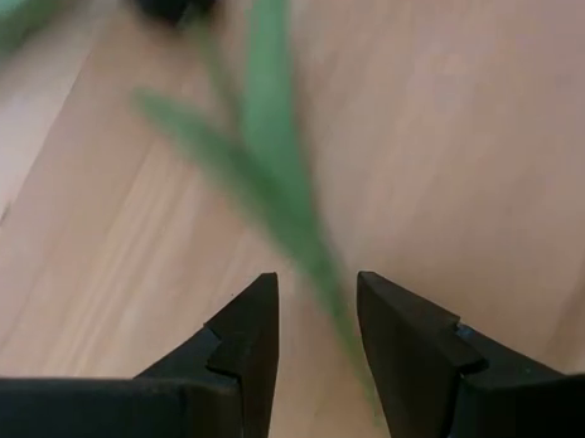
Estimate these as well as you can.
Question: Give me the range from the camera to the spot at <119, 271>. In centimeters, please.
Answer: About 14.3 cm from the camera.

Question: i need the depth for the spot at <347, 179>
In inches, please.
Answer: That's 5.2 in.

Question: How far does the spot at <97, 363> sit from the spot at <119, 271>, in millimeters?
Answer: About 33 mm apart.

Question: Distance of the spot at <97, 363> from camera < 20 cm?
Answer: Yep.

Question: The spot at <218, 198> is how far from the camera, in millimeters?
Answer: Close to 139 mm.

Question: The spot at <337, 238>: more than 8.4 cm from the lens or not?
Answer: Yep.

